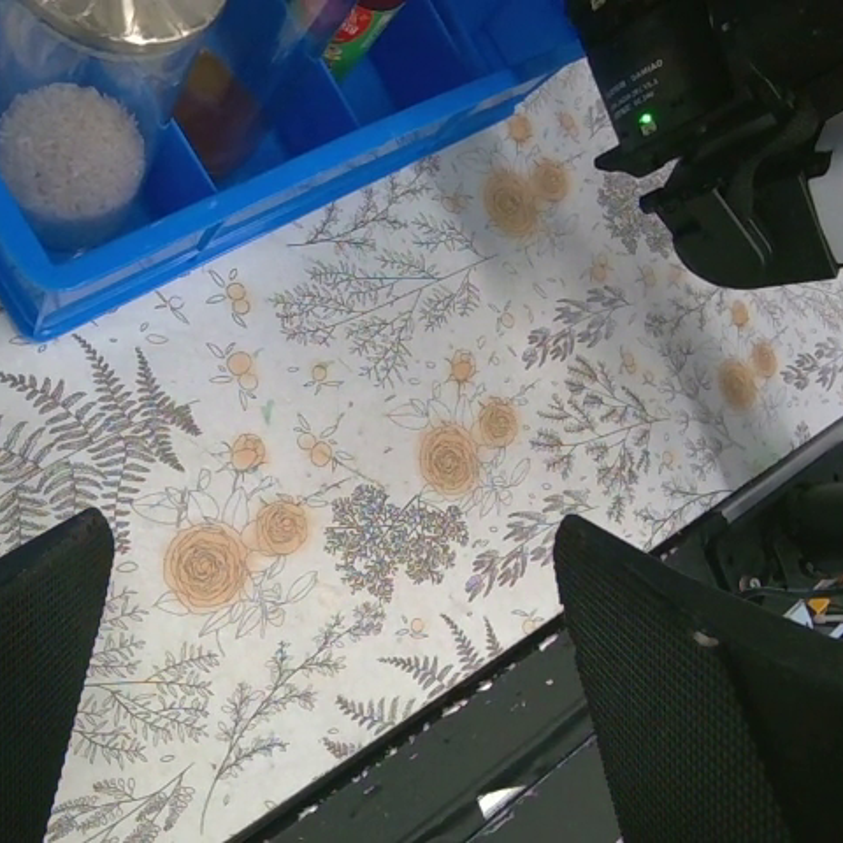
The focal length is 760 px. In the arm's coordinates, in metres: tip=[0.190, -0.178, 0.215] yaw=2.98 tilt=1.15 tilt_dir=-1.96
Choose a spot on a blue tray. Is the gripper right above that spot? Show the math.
Blue tray: at (464, 53)
Going straight down, the gripper lands at: (131, 565)
Offset right in the picture ≈ 0.141 m
Offset up in the picture ≈ 0.265 m
Picture right, in the arm's axes = (cos(yaw), sin(yaw)) = (cos(2.98), sin(2.98)) = (-0.987, 0.161)
Picture up, in the arm's axes = (-sin(yaw), cos(yaw)) = (-0.161, -0.987)
Move = offset right * picture right + offset up * picture up = 0.141 * (-0.987, 0.161) + 0.265 * (-0.161, -0.987) = (-0.182, -0.239) m
New position = tip + move = (0.190, -0.178) + (-0.182, -0.239) = (0.008, -0.417) m
Length of the move = sqrt((-0.182)^2 + (-0.239)^2) = 0.300 m
Lined up (within 0.02 m)? 0.300 >= 0.02, so no
